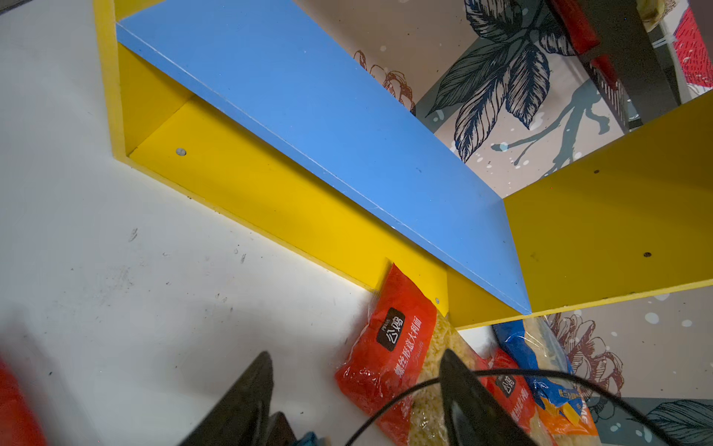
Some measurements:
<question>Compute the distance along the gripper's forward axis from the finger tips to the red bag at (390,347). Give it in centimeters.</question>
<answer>14.4</answer>
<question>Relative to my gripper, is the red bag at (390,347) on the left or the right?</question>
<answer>right</answer>
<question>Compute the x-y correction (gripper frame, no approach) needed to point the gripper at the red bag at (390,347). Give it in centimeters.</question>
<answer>4.5 to the right and 18.0 down</answer>
